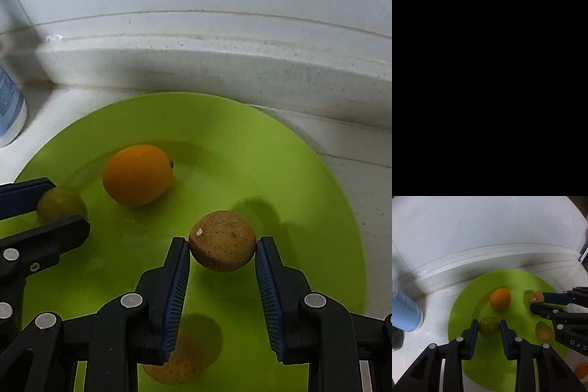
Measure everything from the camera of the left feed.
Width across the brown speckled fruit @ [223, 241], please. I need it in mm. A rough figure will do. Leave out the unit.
27

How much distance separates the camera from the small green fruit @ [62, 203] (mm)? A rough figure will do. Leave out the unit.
138

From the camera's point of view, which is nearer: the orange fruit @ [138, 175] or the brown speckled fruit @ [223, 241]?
brown speckled fruit

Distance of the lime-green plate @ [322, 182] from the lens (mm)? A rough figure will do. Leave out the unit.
141

